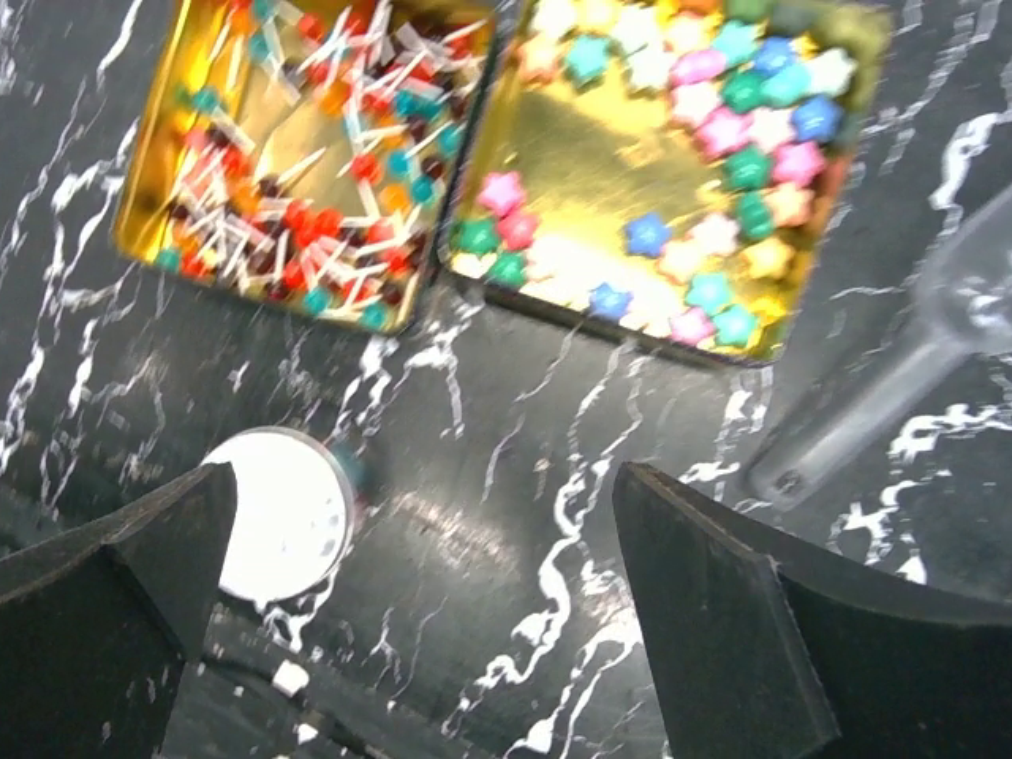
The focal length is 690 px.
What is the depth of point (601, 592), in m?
0.378
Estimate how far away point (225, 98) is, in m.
0.397
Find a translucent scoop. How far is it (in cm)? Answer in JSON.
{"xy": [1006, 280], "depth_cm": 34.3}
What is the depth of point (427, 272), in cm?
35.0
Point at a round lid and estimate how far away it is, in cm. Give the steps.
Position in the image: (294, 490)
Edge pixels: (273, 428), (292, 594)
Size in the image = sqrt((292 - 273)^2 + (594 - 428)^2) = 167 px
Real size: about 8.2 cm
Distance from the camera = focal length * real size / size in the image = 690 * 8.2 / 167 = 33.9 cm
